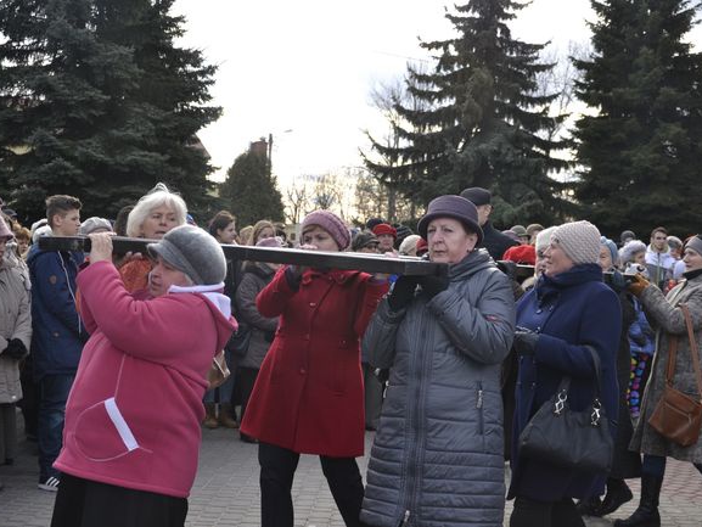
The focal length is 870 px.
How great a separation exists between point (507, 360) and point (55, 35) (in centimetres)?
1820

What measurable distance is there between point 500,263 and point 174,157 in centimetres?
2206

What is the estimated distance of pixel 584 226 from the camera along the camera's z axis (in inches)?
193

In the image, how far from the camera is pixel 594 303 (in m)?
4.64

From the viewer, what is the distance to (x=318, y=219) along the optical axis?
5277mm

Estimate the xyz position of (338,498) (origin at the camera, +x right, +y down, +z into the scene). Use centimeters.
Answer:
(-7, 142, 526)

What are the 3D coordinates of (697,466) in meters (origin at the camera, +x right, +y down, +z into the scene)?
(2.67, 1.56, 6.66)

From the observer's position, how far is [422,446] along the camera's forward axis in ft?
13.5

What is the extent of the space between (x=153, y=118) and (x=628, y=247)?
1682 cm

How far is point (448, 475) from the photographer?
4056 millimetres

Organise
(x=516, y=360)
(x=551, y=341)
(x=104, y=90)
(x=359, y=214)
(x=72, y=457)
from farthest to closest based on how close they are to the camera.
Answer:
(x=359, y=214) → (x=104, y=90) → (x=516, y=360) → (x=551, y=341) → (x=72, y=457)

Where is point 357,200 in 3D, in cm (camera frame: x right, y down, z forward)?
(53, -550, 7569)

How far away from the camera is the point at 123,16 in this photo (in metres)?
24.2

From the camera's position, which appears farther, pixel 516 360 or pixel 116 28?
pixel 116 28

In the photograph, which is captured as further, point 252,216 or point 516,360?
point 252,216

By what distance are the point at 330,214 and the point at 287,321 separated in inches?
27.9

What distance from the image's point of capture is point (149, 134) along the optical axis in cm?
2316

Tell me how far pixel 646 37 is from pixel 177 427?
3426 centimetres

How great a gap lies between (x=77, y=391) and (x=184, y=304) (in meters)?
0.59

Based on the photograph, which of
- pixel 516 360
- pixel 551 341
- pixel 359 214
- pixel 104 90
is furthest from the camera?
pixel 359 214

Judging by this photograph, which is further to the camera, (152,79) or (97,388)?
(152,79)

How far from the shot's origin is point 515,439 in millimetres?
4979

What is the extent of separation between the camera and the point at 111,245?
3.80 metres
